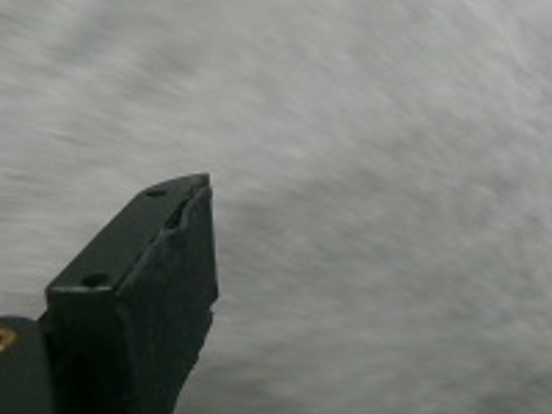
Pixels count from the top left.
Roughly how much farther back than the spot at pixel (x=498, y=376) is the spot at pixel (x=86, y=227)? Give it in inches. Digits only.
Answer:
1.1
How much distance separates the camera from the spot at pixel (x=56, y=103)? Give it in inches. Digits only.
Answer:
6.7
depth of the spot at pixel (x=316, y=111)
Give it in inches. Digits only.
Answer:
6.4
